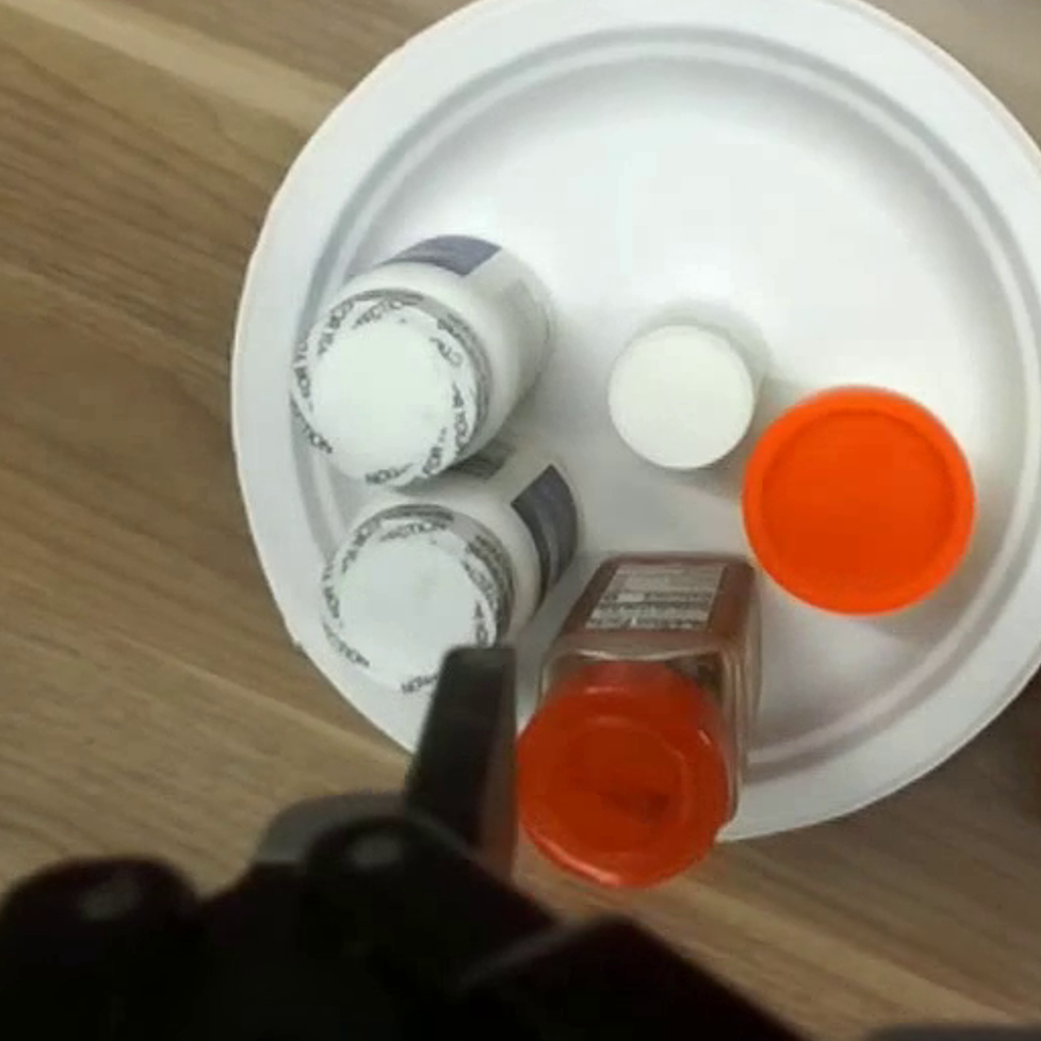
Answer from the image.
Which object, the small plain white bottle or the orange-lidded yellow cup, has the smaller real-world dimensions? Answer in JSON.
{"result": "small plain white bottle"}

Which vertical direction in the frame gets the round white plate at (735, 161) over to the orange-lidded yellow cup? Answer in JSON.
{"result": "down"}

As the camera sees it, how much left or right, up or down, and forward or back does the small plain white bottle at (682, 397) need to travel to get to the round white plate at (735, 161)? Use inches. Use signs: + is left and up and forward. Answer in JSON.
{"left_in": -0.5, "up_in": 2.4, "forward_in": 1.5}

Taking the small plain white bottle as the reference point, is the orange-lidded yellow cup to the right or to the left in the picture? Answer in JSON.
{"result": "right"}

